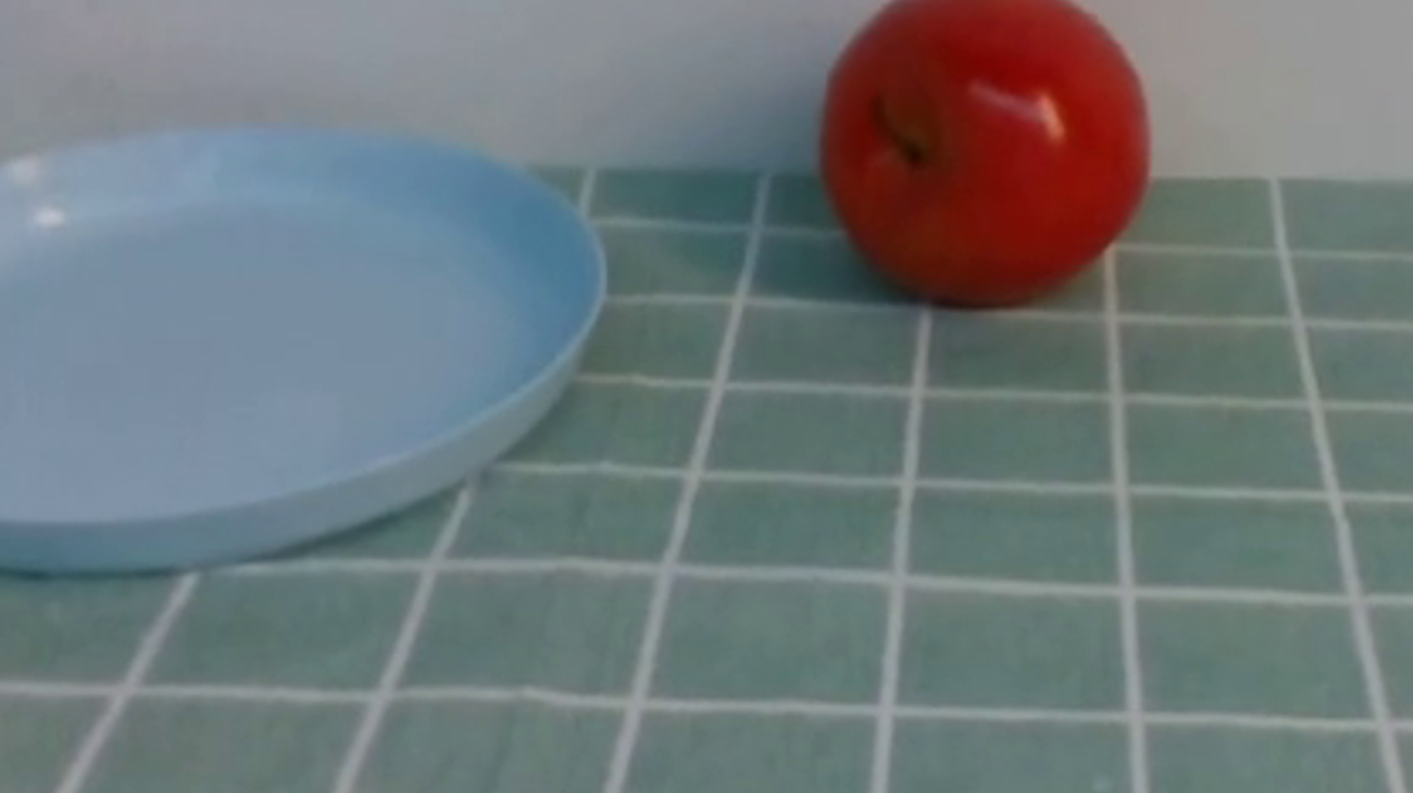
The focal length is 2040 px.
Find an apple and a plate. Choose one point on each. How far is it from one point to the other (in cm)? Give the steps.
Apple: at (984, 140), depth ≈ 45.4 cm
Plate: at (235, 330), depth ≈ 46.1 cm
Offset in the image plane ≈ 17.3 cm
Depth offset = 46.1 - 45.4 = 0.7 cm
Total distance = √(offset in the image plane² + depth offset²) = √(17.3² + 0.7²) = 17.3 cm
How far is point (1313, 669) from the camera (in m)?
0.389
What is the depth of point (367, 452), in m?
0.428
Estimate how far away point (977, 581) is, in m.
0.405
